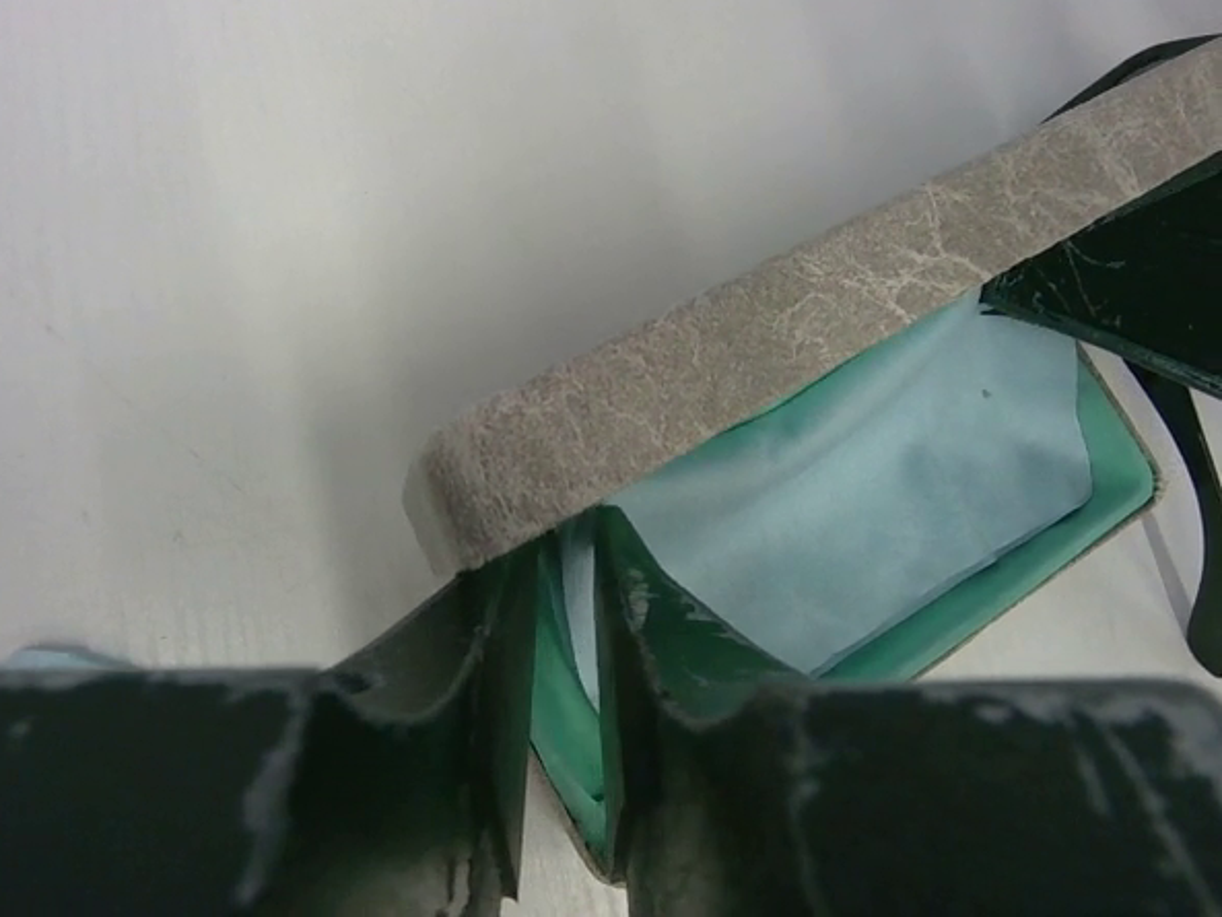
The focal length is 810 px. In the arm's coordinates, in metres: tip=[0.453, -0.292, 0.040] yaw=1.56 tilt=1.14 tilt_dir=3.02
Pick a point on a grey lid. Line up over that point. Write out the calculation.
Grey lid: at (542, 452)
Spot straight below the gripper: (562, 524)
Offset right in the image ≈ -0.014 m
Offset up in the image ≈ 0.001 m
Image right, in the arm's axes = (cos(yaw), sin(yaw)) = (cos(1.56), sin(1.56)) = (0.011, 1.000)
Image up, in the arm's axes = (-sin(yaw), cos(yaw)) = (-1.000, 0.011)
Move = offset right × image right + offset up × image up = -0.014 × (0.011, 1.000) + 0.001 × (-1.000, 0.011) = (-0.001, -0.014) m
New position = tip + move = (0.453, -0.292) + (-0.001, -0.014) = (0.452, -0.306) m
Distance to move = √((-0.001)² + (-0.014)²) = 0.014 m
Lined up before moving (within 0.02 m)? 0.014 < 0.02, so yes
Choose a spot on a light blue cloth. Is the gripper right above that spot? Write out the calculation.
Light blue cloth: at (821, 520)
Spot straight below the gripper: (562, 524)
Offset right in the image ≈ 0.063 m
Offset up in the image ≈ 0.004 m
Image right, in the arm's axes = (cos(yaw), sin(yaw)) = (cos(1.56), sin(1.56)) = (0.011, 1.000)
Image up, in the arm's axes = (-sin(yaw), cos(yaw)) = (-1.000, 0.011)
Move = offset right × image right + offset up × image up = 0.063 × (0.011, 1.000) + 0.004 × (-1.000, 0.011) = (-0.003, 0.063) m
New position = tip + move = (0.453, -0.292) + (-0.003, 0.063) = (0.450, -0.229) m
Distance to move = √((-0.003)² + 0.063²) = 0.063 m
Lined up (within 0.02 m)? 0.063 ≥ 0.02, so no
